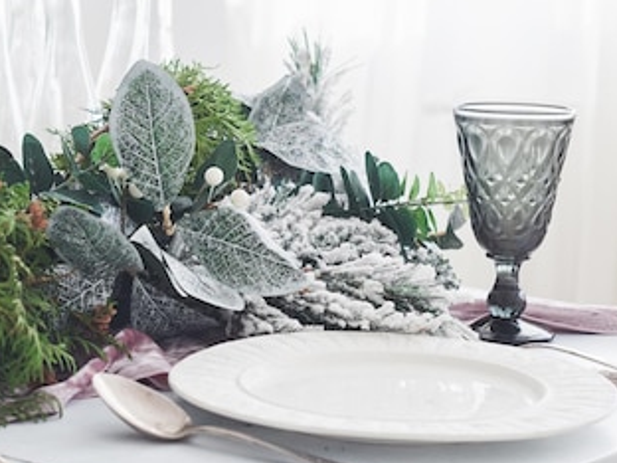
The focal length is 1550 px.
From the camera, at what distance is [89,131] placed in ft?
4.03

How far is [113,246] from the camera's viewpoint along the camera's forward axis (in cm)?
108

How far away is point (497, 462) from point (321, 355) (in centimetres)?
21

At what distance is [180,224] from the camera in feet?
3.79

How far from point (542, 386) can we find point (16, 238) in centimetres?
37

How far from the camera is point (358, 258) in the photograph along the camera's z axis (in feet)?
4.04

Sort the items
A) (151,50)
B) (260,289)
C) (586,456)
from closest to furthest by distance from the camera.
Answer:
(586,456), (260,289), (151,50)

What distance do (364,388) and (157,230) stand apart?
22cm

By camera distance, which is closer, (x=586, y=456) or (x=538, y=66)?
(x=586, y=456)

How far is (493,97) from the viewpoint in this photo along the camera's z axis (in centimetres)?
306

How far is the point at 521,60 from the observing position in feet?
9.94

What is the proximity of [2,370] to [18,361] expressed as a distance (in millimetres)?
21

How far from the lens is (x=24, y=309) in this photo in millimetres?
1040

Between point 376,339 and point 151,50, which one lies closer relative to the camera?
point 376,339

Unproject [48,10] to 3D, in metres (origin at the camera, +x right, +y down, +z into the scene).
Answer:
(-0.24, -0.20, 1.42)

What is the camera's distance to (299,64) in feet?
4.53

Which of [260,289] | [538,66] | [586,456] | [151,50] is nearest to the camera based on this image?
[586,456]

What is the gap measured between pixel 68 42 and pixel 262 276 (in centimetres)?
39

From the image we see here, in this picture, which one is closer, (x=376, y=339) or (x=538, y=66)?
(x=376, y=339)

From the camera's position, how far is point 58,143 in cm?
138

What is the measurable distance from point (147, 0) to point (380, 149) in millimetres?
1903

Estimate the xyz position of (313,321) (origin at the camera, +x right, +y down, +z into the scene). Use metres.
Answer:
(0.00, 0.07, 1.21)

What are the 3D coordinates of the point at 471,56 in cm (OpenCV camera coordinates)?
(33, -35, 310)
